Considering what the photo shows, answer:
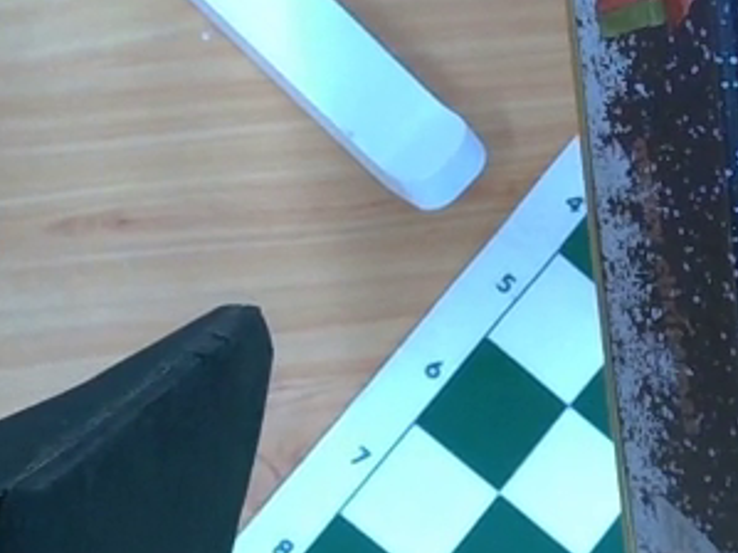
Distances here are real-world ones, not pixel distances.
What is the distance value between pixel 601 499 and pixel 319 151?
151 millimetres

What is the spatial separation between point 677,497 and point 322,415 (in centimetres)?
19.7

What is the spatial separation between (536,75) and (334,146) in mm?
74

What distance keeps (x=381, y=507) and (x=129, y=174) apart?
13.5 cm

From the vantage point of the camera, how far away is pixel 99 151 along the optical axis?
35.6 cm

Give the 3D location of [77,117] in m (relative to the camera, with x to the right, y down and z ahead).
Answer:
(-0.091, -0.051, 0.356)

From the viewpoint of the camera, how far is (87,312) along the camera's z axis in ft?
1.161

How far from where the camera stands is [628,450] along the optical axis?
0.609 ft

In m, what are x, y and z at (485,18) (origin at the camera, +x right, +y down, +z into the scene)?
(0.040, -0.089, 0.363)

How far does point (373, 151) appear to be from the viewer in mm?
338

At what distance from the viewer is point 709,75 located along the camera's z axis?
0.468ft

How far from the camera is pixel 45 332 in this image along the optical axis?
0.353m

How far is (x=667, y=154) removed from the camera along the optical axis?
0.515 ft

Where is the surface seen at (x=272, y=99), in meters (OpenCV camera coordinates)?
(-0.031, -0.059, 0.359)

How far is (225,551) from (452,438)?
224 millimetres

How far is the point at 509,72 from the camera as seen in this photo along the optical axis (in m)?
0.363

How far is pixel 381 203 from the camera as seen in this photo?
36.0 centimetres

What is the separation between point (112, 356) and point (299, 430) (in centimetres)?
6.3
